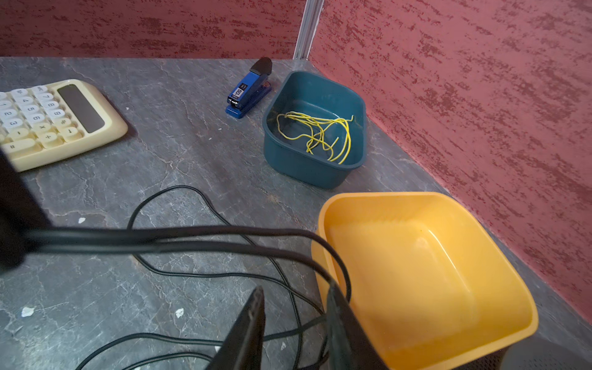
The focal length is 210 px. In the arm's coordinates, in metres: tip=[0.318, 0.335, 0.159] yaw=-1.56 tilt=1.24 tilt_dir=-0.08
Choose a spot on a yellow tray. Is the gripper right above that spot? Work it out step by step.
Yellow tray: pixel (442, 303)
Spot straight below the gripper: (251, 346)
Offset right in the picture ≈ 0.243 m
Offset up in the picture ≈ 0.045 m
Picture right, in the arm's axes = (cos(yaw), sin(yaw)) = (cos(-1.56), sin(-1.56)) = (0.011, -1.000)
Picture up, in the arm's axes = (-sin(yaw), cos(yaw)) = (1.000, 0.011)
Move = offset right * picture right + offset up * picture up = 0.243 * (0.011, -1.000) + 0.045 * (1.000, 0.011) = (0.048, -0.243) m
New position = tip + move = (0.318, 0.335) + (0.048, -0.243) = (0.366, 0.092) m
Distance to move = sqrt(0.048^2 + (-0.243)^2) = 0.248 m
Lined up (within 0.02 m)? 0.248 >= 0.02, so no
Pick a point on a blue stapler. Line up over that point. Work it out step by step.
Blue stapler: pixel (253, 86)
Spot straight below the gripper: (251, 346)
Offset right in the picture ≈ -0.048 m
Offset up in the picture ≈ 0.373 m
Picture right, in the arm's axes = (cos(yaw), sin(yaw)) = (cos(-1.56), sin(-1.56)) = (0.011, -1.000)
Picture up, in the arm's axes = (-sin(yaw), cos(yaw)) = (1.000, 0.011)
Move = offset right * picture right + offset up * picture up = -0.048 * (0.011, -1.000) + 0.373 * (1.000, 0.011) = (0.372, 0.052) m
New position = tip + move = (0.318, 0.335) + (0.372, 0.052) = (0.690, 0.387) m
Distance to move = sqrt(0.372^2 + 0.052^2) = 0.376 m
Lined up to begin with (within 0.02 m)? 0.376 >= 0.02, so no
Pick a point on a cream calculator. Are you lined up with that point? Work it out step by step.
Cream calculator: pixel (58, 118)
Spot straight below the gripper: (251, 346)
Offset right in the picture ≈ -0.272 m
Offset up in the picture ≈ 0.208 m
Picture right, in the arm's axes = (cos(yaw), sin(yaw)) = (cos(-1.56), sin(-1.56)) = (0.011, -1.000)
Picture up, in the arm's axes = (-sin(yaw), cos(yaw)) = (1.000, 0.011)
Move = offset right * picture right + offset up * picture up = -0.272 * (0.011, -1.000) + 0.208 * (1.000, 0.011) = (0.205, 0.274) m
New position = tip + move = (0.318, 0.335) + (0.205, 0.274) = (0.523, 0.609) m
Distance to move = sqrt(0.205^2 + 0.274^2) = 0.342 m
Lined up (within 0.02 m)? 0.342 >= 0.02, so no
